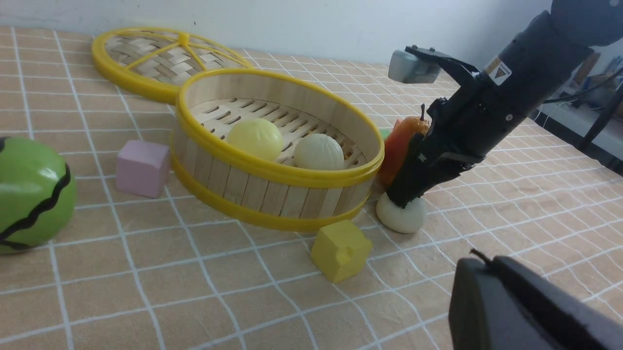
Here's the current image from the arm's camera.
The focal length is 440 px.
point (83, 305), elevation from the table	0.000 m.
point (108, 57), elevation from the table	0.019 m.
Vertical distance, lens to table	0.251 m.
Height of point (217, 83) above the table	0.049 m.
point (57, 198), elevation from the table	0.050 m.
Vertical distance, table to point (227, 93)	0.035 m.
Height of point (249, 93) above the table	0.035 m.
